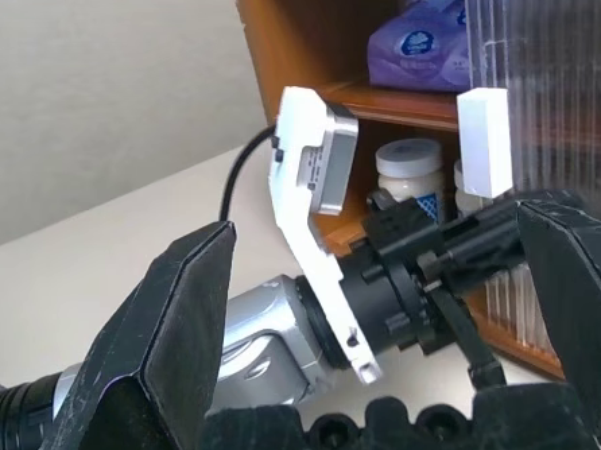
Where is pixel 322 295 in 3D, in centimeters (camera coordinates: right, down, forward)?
(0.9, 2.9, 21.9)

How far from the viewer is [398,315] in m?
0.221

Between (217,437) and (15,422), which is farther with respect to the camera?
(15,422)

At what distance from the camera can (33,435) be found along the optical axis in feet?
0.746

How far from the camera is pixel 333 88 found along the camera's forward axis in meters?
0.502

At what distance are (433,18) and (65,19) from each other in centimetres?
64.4

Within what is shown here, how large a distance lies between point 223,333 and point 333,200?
0.124 m

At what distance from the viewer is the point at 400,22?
43.0cm

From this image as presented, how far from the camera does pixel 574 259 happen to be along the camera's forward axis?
0.270 ft

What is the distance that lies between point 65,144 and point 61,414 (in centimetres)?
88.7

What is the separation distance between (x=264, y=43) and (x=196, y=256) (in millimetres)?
400

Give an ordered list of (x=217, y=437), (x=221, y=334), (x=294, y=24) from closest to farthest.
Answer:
(x=217, y=437) < (x=221, y=334) < (x=294, y=24)

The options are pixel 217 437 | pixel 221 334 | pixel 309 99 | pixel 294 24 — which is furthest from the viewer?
pixel 294 24

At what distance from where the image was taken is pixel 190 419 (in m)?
0.081

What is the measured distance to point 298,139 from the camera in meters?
0.203

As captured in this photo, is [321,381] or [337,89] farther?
[337,89]

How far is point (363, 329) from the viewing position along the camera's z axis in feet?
0.725

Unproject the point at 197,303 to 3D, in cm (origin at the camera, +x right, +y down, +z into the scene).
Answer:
(-1.7, 1.3, 8.8)

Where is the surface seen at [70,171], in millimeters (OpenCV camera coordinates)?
(-385, -89, 881)

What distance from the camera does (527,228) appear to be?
0.103 meters

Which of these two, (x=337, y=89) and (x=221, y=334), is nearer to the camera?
(x=221, y=334)

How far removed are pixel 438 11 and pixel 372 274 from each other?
275mm
